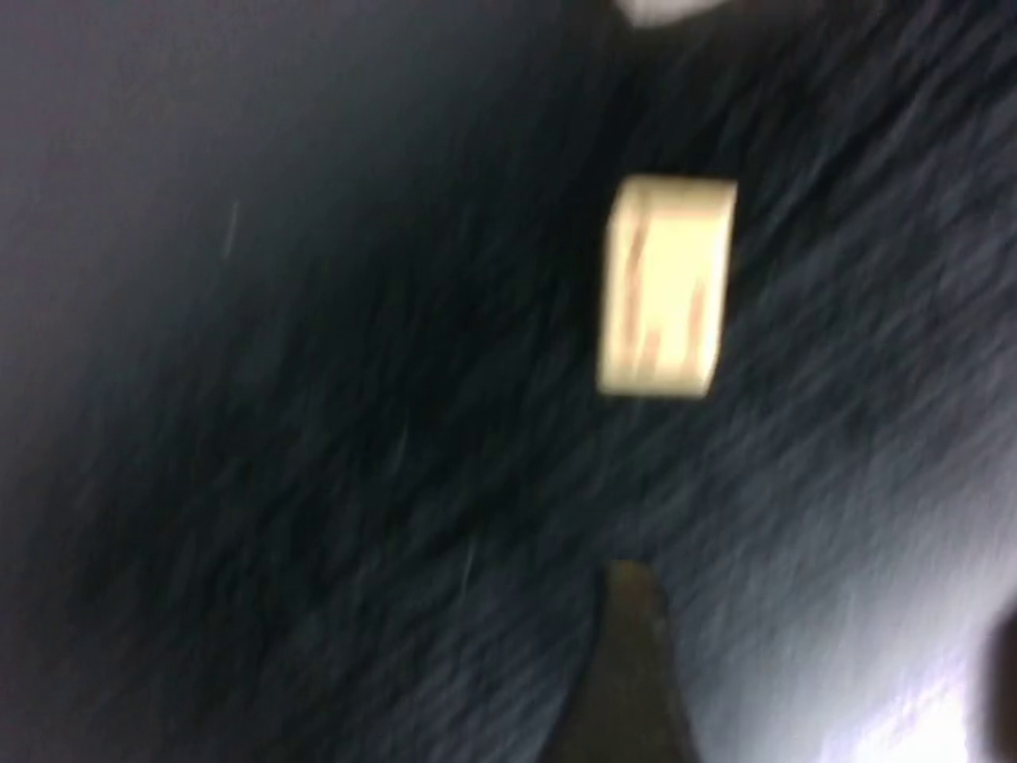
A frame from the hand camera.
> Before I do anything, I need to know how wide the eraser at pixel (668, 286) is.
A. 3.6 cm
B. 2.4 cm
B.
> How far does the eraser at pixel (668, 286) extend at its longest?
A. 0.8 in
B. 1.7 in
B.
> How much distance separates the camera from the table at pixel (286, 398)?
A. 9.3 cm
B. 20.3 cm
B.
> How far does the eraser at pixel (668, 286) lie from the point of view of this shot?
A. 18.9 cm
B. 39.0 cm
A.
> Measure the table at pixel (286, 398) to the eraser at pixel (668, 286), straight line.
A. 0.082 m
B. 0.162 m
A.
